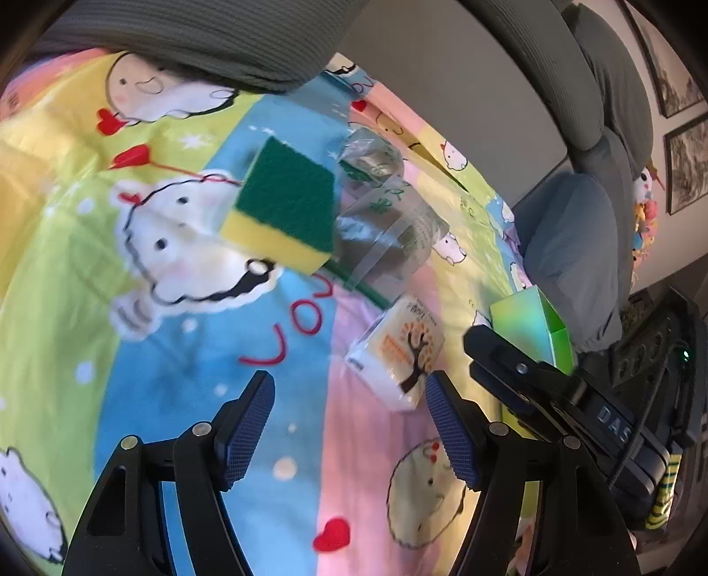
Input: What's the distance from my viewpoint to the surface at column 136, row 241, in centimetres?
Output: approx. 11.3 cm
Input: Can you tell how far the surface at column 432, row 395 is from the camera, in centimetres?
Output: approx. 10.6 cm
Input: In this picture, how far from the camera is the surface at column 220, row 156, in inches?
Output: approx. 6.9 in
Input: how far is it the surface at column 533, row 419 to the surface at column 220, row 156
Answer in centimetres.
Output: approx. 30.9 cm
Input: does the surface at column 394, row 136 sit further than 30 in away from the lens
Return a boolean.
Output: false
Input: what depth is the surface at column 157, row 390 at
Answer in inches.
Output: approx. 4.0 in
